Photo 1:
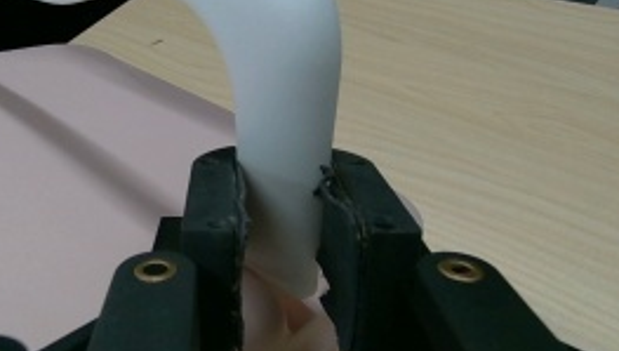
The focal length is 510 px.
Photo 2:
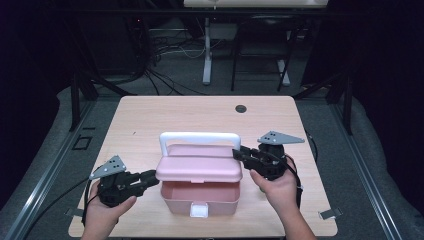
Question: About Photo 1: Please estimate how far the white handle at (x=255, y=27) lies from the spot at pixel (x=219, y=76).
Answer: Approximately 16.5 in

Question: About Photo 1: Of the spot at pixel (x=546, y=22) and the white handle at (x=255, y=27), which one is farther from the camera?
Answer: The spot at pixel (x=546, y=22)

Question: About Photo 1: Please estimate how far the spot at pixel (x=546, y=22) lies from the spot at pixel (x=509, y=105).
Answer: Approximately 4.6 in

